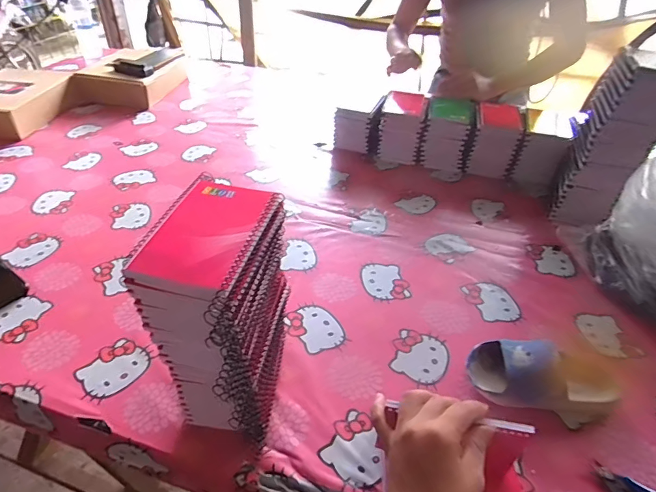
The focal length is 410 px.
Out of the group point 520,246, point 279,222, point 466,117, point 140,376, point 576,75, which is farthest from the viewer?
point 576,75

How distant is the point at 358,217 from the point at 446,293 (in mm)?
226

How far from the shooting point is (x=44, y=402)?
47.2 cm

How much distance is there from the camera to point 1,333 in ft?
1.765

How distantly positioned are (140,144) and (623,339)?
1.009 metres

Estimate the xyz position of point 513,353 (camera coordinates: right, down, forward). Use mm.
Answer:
(226, 131, 520)

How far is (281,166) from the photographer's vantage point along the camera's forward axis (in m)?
0.915

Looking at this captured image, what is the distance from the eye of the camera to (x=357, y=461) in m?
0.448

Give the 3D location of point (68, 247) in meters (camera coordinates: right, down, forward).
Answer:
(-0.441, 0.002, 0.677)

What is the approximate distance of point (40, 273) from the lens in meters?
0.626

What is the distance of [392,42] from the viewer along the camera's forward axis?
4.210ft

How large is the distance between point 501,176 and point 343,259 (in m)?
0.441

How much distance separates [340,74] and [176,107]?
3.731 feet

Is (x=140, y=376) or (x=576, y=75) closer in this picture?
(x=140, y=376)

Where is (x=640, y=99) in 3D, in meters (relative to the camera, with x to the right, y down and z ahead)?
(0.479, -0.225, 0.661)

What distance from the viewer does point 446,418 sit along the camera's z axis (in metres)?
0.343

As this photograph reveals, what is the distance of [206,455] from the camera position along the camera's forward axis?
452mm

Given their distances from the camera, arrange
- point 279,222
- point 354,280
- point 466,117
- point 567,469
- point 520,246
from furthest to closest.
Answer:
point 466,117
point 520,246
point 354,280
point 567,469
point 279,222

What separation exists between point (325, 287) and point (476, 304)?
23.3 centimetres

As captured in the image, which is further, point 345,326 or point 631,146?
point 631,146

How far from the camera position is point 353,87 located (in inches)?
81.13

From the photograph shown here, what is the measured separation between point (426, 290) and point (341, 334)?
0.167 m

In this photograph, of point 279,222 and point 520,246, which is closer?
point 279,222
